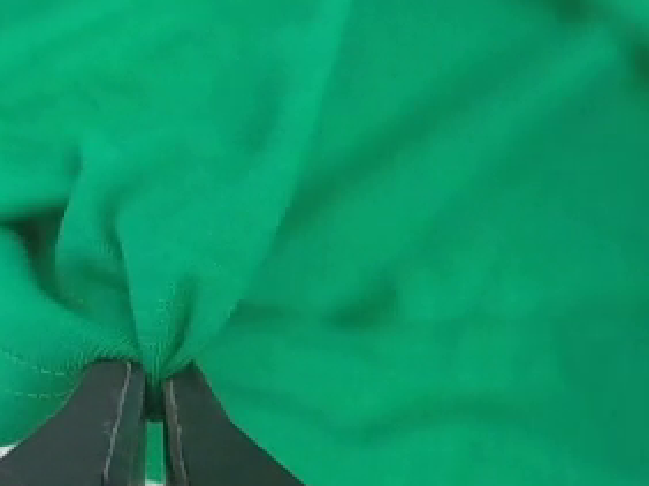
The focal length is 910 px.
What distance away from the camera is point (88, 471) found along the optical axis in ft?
0.285

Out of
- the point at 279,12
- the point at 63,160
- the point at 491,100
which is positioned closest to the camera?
the point at 63,160

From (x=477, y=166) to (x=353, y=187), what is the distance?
0.131 ft

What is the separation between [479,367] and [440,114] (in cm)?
8.1

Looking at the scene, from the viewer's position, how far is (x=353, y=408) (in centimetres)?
28.7

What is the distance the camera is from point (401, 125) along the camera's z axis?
29.2cm

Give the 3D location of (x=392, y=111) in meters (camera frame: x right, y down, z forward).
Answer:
(0.020, -0.041, 0.292)

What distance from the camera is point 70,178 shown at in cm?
25.1

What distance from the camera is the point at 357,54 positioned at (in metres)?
0.291

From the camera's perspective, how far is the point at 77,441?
95 mm

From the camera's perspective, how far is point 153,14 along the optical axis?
0.882ft

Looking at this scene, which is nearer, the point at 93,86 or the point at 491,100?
the point at 93,86

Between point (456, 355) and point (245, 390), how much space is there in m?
0.068

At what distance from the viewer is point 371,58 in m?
0.292

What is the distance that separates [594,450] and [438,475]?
54mm

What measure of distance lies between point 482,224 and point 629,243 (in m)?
0.048

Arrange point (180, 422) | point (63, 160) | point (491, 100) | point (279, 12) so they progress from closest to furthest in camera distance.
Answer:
point (180, 422), point (63, 160), point (279, 12), point (491, 100)

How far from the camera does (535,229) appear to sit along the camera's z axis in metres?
0.303

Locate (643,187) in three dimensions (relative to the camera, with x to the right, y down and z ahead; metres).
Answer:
(0.099, -0.017, 0.308)

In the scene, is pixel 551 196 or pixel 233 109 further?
pixel 551 196

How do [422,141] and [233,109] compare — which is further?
[422,141]

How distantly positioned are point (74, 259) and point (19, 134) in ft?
0.152

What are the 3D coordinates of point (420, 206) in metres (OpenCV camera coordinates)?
(0.029, -0.011, 0.293)
